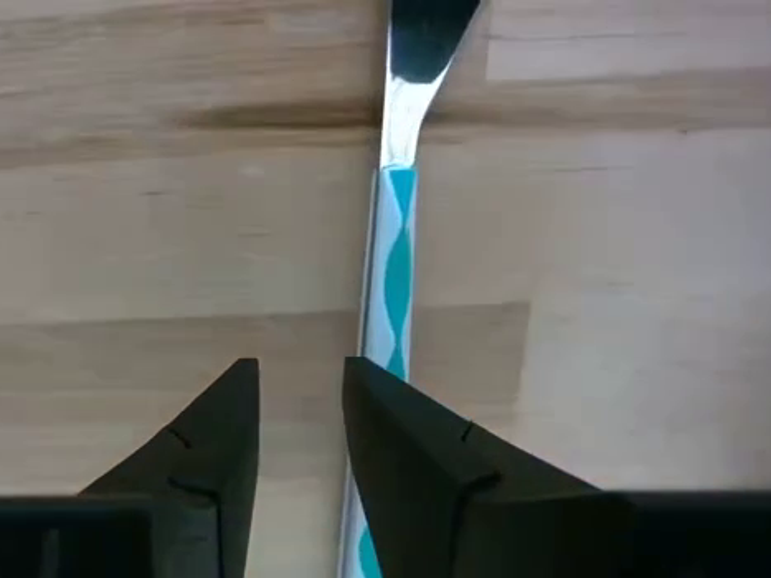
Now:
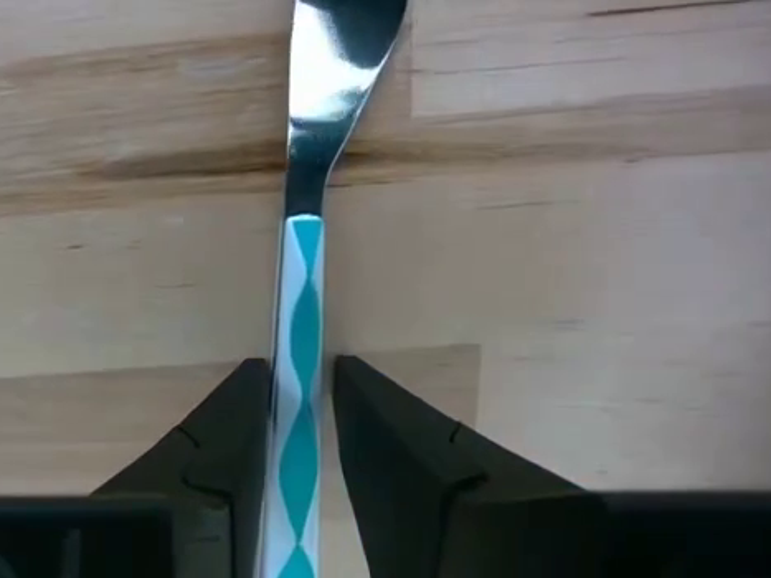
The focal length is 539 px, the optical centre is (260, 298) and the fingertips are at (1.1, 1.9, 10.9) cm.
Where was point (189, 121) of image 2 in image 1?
[274, 75]
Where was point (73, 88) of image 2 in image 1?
[164, 37]
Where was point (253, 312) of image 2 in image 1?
[335, 263]
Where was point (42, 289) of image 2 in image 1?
[121, 234]
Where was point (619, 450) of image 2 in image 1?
[649, 409]
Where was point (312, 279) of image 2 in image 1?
[407, 227]
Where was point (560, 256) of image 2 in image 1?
[610, 221]
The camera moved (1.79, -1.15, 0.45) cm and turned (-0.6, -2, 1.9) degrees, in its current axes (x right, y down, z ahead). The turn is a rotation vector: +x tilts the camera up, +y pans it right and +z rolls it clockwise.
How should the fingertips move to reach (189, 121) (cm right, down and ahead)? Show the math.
Match in image 1: (274, 75)
Lens distortion: small
Corrected for the turn = (274, 75) rotated by (0.6, 2, -1.9) degrees = (285, 67)
Parallax in x = 285 - 189 = 96 px
Pixels from centre = 285 - 260 = 25 px
Depth = (focal length * move right - pixels from centre * move ahead) / parallax = (539 * 1.79 - 25 * 0.45) / 96 = (964.81 - 11.25) / 96 = 953.56 / 96 = 9.9 cm
Right of the camera = (x - centre x) * depth / focal length = (189 - 260) * 9.9 / 539 = -1.3 cm
Down from the camera = (y - centre y) * depth / focal length = (121 - 298) * 9.9 / 539 = -3.3 cm
From the fingertips = (right, down, depth) - fingertips = (-1.3, -3.3, 9.9) - (1.1, 1.9, 10.9) = (-2.4, -5.2, -1.0) cm
If I closed now, would that point be between the fingertips? no
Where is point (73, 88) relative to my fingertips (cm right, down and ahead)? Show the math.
Match in image 1: (164, 37)
Lens distortion: small
Corrected for the turn = (164, 37) rotated by (0.6, 2, -1.9) degrees = (174, 35)
Parallax in x = 174 - 73 = 101 px
Pixels from centre = 174 - 260 = -86 px
Depth = (focal length * move right - pixels from centre * move ahead) / parallax = (539 * 1.79 - (-86) * 0.45) / 101 = (964.81 - (-38.7)) / 101 = 1003.51 / 101 = 9.9 cm
Right of the camera = (x - centre x) * depth / focal length = (73 - 260) * 9.9 / 539 = -3.4 cm
Down from the camera = (y - centre y) * depth / focal length = (88 - 298) * 9.9 / 539 = -3.9 cm
From the fingertips = (right, down, depth) - fingertips = (-3.4, -3.9, 9.9) - (1.1, 1.9, 10.9) = (-4.5, -5.8, -1.0) cm
If I closed now, would that point be between the fingertips? no
